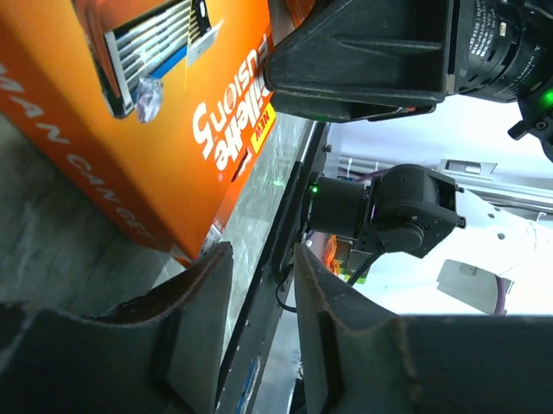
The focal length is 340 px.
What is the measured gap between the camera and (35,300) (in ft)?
0.289

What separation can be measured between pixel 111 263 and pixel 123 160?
5.1cm

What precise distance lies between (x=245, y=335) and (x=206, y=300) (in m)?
0.198

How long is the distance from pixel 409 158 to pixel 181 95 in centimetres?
70.3

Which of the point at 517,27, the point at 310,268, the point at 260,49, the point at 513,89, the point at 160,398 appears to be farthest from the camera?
the point at 513,89

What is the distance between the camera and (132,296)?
127mm

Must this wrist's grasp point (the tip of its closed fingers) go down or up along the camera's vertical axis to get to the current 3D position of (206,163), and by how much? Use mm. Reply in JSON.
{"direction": "up", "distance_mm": 33}

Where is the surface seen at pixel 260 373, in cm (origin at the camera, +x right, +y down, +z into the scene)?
(-1.5, 16.8, 34.4)

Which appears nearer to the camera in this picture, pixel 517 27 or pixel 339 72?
pixel 339 72

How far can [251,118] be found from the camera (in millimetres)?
139

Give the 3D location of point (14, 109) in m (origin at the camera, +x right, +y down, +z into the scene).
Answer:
(-0.053, -0.020, 0.068)

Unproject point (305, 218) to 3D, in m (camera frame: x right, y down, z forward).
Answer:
(0.032, 0.010, 0.358)

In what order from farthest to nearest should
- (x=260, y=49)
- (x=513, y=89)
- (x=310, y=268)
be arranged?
(x=513, y=89)
(x=260, y=49)
(x=310, y=268)

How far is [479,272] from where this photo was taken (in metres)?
0.735

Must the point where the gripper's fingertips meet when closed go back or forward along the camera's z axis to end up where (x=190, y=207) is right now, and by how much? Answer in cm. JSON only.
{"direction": "back", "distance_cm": 4.3}

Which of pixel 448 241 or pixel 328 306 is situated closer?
pixel 328 306

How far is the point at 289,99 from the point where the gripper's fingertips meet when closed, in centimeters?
8.7

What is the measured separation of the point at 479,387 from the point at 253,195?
0.214 meters

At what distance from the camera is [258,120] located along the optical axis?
14.8 cm

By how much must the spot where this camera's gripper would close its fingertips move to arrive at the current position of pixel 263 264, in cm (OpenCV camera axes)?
(-0.5, 3.1, 15.0)

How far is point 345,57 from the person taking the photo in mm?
144

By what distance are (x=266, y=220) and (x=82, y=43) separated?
0.746 ft

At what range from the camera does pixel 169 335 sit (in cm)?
6.6

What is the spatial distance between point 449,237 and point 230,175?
0.261 metres

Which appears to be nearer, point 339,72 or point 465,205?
point 339,72

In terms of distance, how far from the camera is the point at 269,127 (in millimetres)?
162

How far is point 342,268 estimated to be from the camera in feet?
2.777
